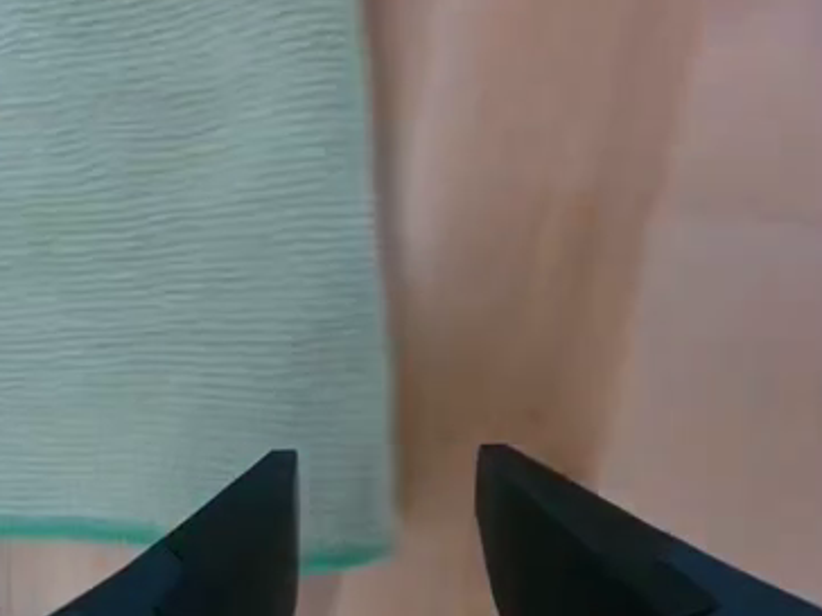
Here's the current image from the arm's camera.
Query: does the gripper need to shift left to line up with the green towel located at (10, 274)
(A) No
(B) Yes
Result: B
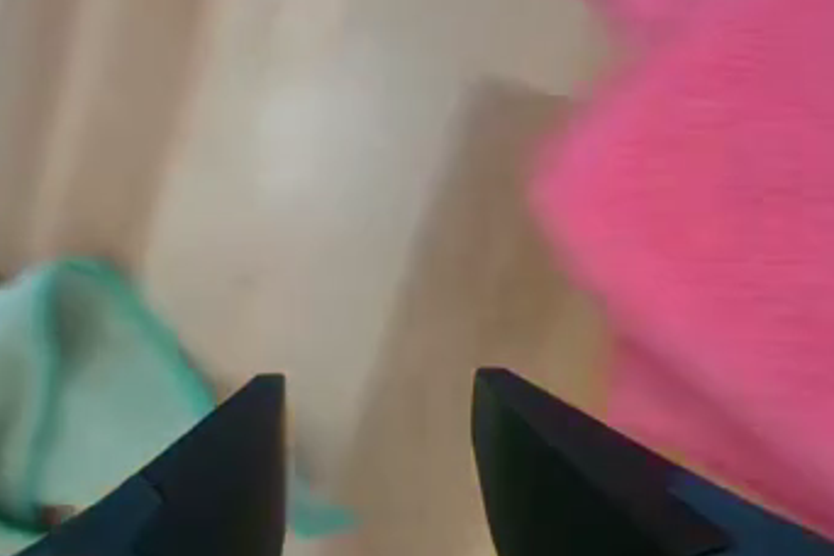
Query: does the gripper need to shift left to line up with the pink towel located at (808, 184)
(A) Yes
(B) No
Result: B
